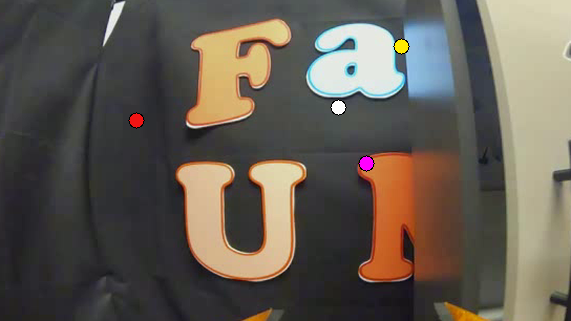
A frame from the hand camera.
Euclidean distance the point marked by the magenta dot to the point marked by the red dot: 0.62 m
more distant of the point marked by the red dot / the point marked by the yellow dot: the point marked by the red dot
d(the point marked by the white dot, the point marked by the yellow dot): 0.24 m
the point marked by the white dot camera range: 0.73 m
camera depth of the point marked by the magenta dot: 0.67 m
